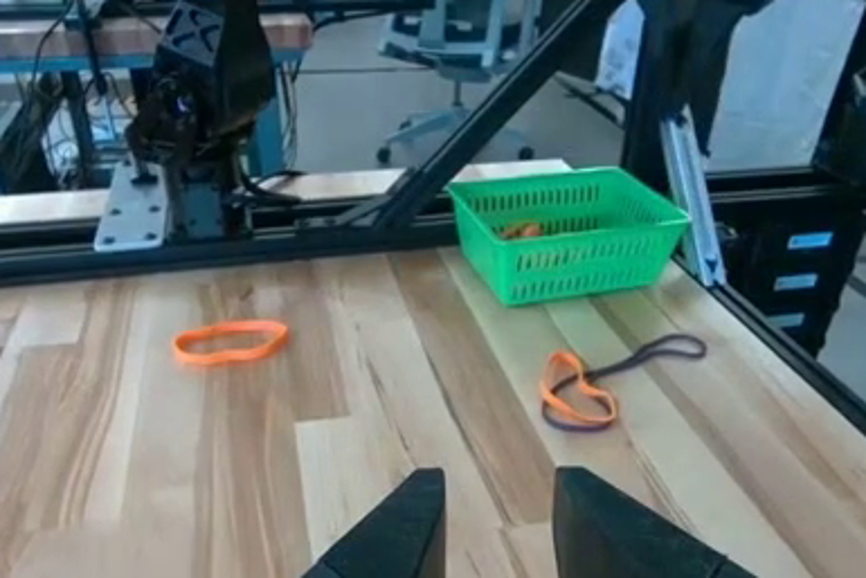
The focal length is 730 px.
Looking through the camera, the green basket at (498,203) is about 58 cm away.
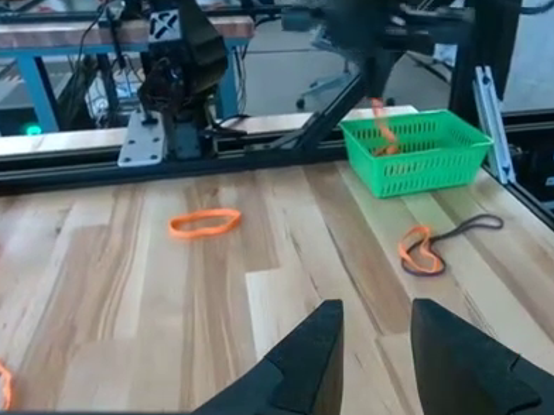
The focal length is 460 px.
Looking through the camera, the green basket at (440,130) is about 60 cm away.
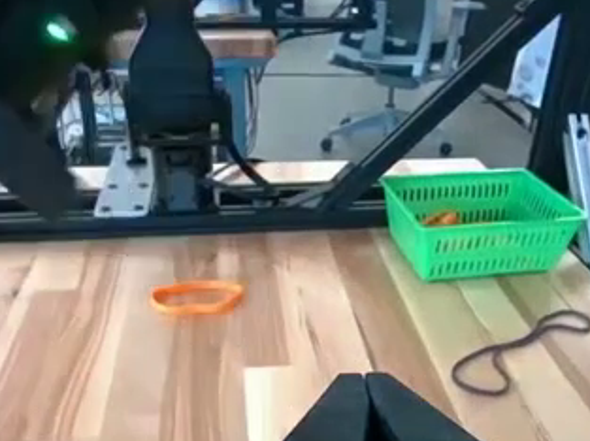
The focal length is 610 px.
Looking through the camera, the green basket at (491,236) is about 50 cm away.
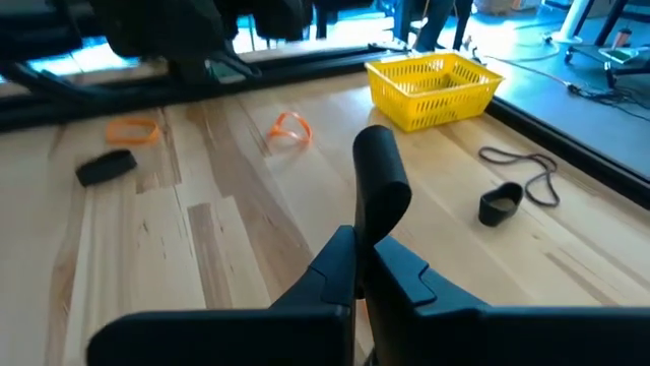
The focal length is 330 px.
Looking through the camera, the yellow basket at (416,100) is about 38 cm away.
